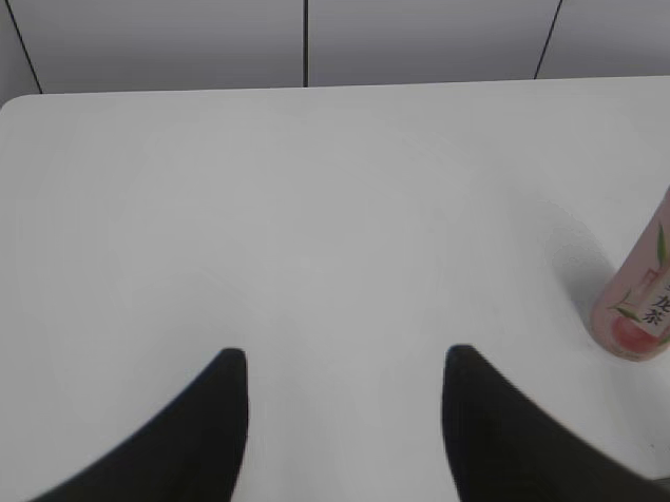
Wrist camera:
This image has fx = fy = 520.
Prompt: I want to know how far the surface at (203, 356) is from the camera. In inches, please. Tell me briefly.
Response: Roughly 16.4in.

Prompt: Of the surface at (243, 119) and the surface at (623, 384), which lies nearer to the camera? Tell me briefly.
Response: The surface at (623, 384) is closer to the camera.

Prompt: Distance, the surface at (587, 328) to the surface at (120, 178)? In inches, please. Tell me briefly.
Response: I'd say 19.3in.

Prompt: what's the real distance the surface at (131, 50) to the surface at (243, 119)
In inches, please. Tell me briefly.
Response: Estimated: 8.7in.

